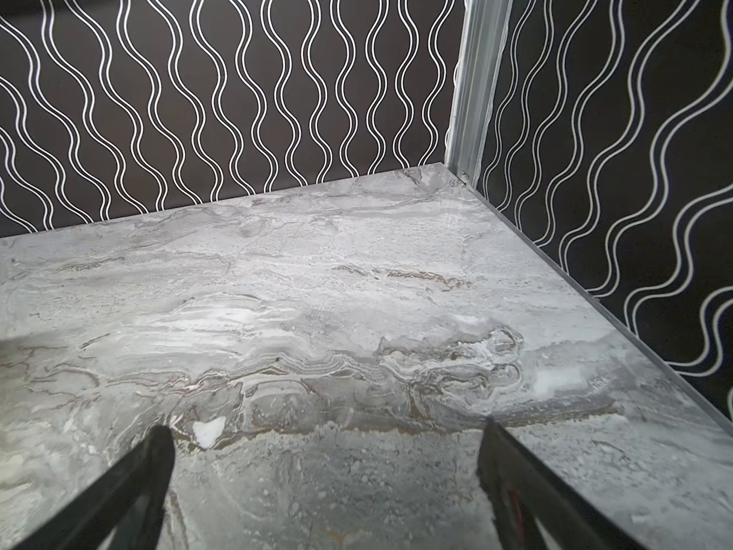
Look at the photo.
| the spot at (680, 121)-to-spot at (380, 54) depth gap (meters) | 0.162 |
| closest between the spot at (409, 110) and the spot at (579, 203) | spot at (579, 203) |
| closest between the spot at (437, 100) and the spot at (251, 323) | spot at (251, 323) |
